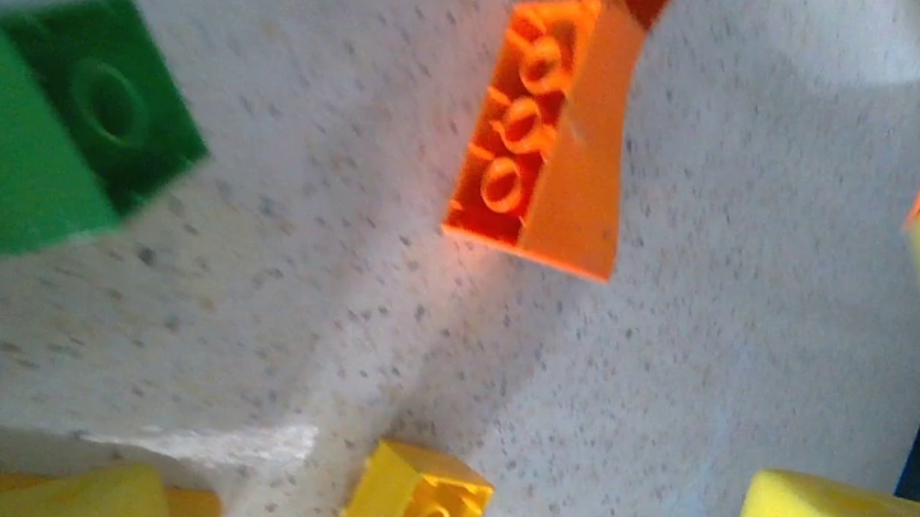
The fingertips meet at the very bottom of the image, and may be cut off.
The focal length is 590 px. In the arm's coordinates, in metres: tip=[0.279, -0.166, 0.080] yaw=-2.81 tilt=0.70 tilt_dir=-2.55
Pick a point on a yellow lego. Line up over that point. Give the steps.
Yellow lego: at (415, 510)
Going straight down, the gripper lands at: (277, 355)
Offset right in the picture ≈ 0.026 m
Offset up in the picture ≈ -0.045 m
Picture right, in the arm's axes = (cos(yaw), sin(yaw)) = (cos(-2.81), sin(-2.81)) = (-0.946, -0.326)
Picture up, in the arm's axes = (-sin(yaw), cos(yaw)) = (0.326, -0.946)
Move = offset right * picture right + offset up * picture up = 0.026 * (-0.946, -0.326) + (-0.045) * (0.326, -0.946) = (-0.039, 0.034) m
Target = tip + move = (0.279, -0.166) + (-0.039, 0.034) = (0.240, -0.132) m
Length of the move = sqrt((-0.039)^2 + 0.034^2) = 0.052 m
Lined up to begin with (within 0.02 m)? 0.052 >= 0.02, so no
